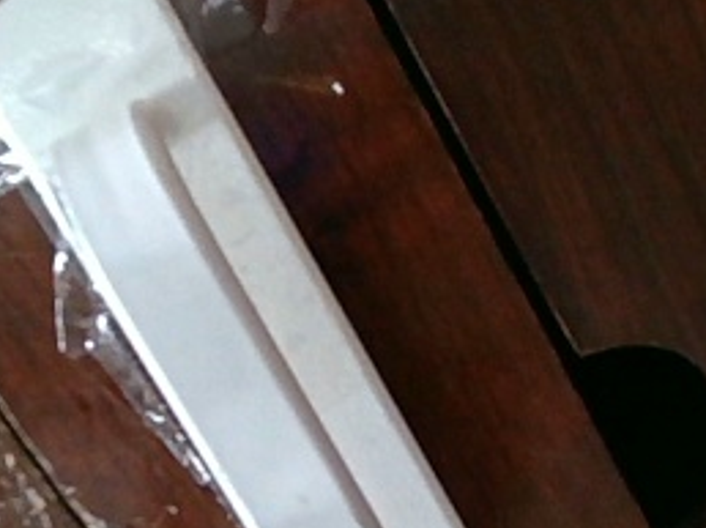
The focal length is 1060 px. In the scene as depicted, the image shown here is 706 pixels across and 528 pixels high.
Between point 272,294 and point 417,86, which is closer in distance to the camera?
point 272,294

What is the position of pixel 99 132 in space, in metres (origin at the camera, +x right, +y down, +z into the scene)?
(-0.032, -0.017, 0.143)

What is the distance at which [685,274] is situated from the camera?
183 mm

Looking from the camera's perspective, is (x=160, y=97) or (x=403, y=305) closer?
(x=160, y=97)

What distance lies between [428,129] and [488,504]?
6.5 cm

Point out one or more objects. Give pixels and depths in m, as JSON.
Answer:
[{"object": "white bar handle", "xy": [236, 340], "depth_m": 0.142}]

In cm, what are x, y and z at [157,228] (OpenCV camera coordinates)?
(-2.5, -0.4, 14.1)

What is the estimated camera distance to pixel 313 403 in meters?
0.15

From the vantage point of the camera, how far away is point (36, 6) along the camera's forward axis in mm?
153

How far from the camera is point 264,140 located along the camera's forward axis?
17.0 centimetres

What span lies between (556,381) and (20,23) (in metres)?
0.10

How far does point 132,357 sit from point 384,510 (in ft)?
0.16

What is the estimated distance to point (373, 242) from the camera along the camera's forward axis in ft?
0.57

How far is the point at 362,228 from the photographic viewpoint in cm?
17.4

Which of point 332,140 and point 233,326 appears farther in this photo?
point 332,140

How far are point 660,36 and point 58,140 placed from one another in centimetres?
9.7

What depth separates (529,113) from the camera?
6.92 inches

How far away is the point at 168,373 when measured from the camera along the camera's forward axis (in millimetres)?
144
